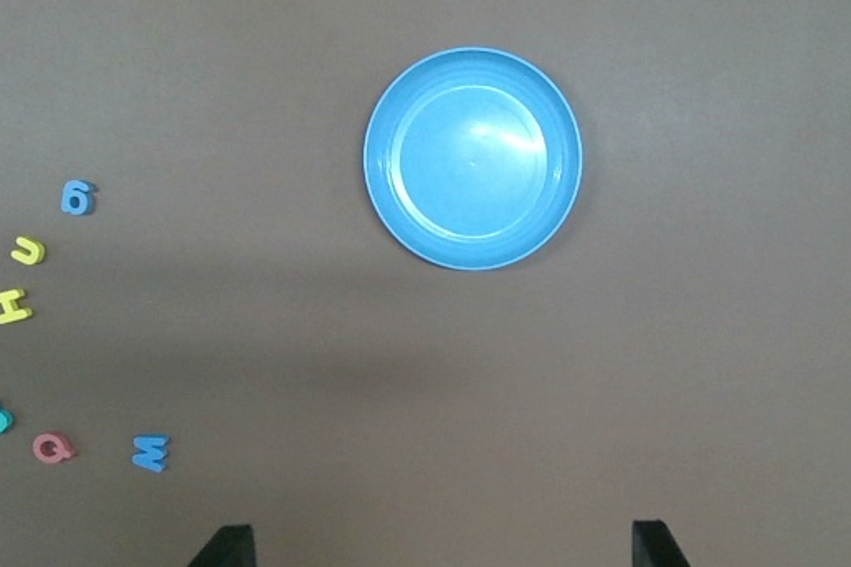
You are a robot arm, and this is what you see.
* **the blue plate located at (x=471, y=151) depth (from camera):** 59.3 centimetres
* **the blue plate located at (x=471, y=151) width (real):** 19.6 centimetres
